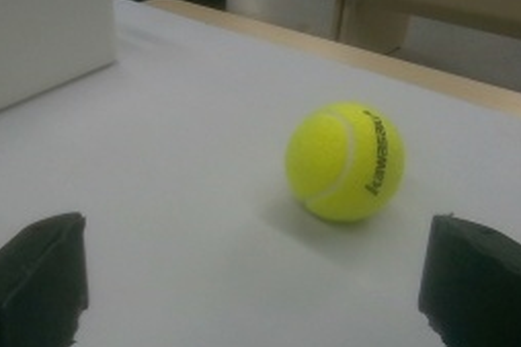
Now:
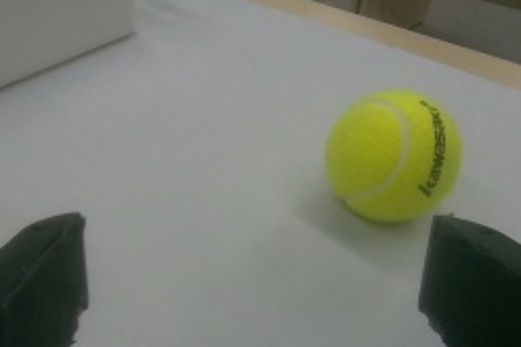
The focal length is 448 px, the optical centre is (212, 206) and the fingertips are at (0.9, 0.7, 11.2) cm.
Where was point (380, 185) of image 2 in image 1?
[332, 187]
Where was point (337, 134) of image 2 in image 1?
[293, 143]
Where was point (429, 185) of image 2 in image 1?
[375, 185]
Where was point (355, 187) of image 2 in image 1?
[311, 190]
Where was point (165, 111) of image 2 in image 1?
[143, 131]
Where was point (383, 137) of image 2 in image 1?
[331, 143]
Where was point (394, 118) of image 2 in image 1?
[341, 125]
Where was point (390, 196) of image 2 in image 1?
[342, 196]
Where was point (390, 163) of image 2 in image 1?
[339, 166]
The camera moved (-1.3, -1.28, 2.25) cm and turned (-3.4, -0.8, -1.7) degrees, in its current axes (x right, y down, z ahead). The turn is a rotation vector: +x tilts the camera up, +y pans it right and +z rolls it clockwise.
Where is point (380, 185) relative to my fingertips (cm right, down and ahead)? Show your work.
Match in image 1: (332, 187)
Lens distortion: small
With the camera's turn undone = (332, 187) rotated by (3.4, 0.8, 1.7) degrees = (340, 164)
Disparity in x = 340 - 380 = -40 px
Pixels from centre = 340 - 212 = 128 px
Depth = (focal length × move right - pixels from centre × move ahead) / disparity = (448 × (-1.3) - 128 × 2.25) / (-40) = (-582.4 - 288) / (-40) = -870.4 / (-40) = 21.8 cm
Right of the camera = (x - centre x) × depth / focal length = (380 - 212) × 21.8 / 448 = 8.2 cm
Down from the camera = (y - centre y) × depth / focal length = (185 - 206) × 21.8 / 448 = -1.0 cm
From the fingertips = (right, down, depth) - fingertips = (8.2, -1.0, 21.8) - (0.9, 0.7, 11.2) = (7.3, -1.7, 10.6) cm
Is that point where the fingertips would close? no
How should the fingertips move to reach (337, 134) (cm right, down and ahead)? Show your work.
Match in image 1: (293, 143)
Lens distortion: small
With the camera's turn undone = (293, 143) rotated by (3.4, 0.8, 1.7) degrees = (303, 118)
Disparity in x = 303 - 337 = -34 px
Pixels from centre = 303 - 212 = 91 px
Depth = (focal length × move right - pixels from centre × move ahead) / disparity = (448 × (-1.3) - 91 × 2.25) / (-34) = (-582.4 - 204.75) / (-34) = -787.15 / (-34) = 23.2 cm
Right of the camera = (x - centre x) × depth / focal length = (337 - 212) × 23.2 / 448 = 6.5 cm
Down from the camera = (y - centre y) × depth / focal length = (134 - 206) × 23.2 / 448 = -3.7 cm
From the fingertips = (right, down, depth) - fingertips = (6.5, -3.7, 23.2) - (0.9, 0.7, 11.2) = (5.6, -4.4, 12.0) cm
Is that point where the fingertips would close? no
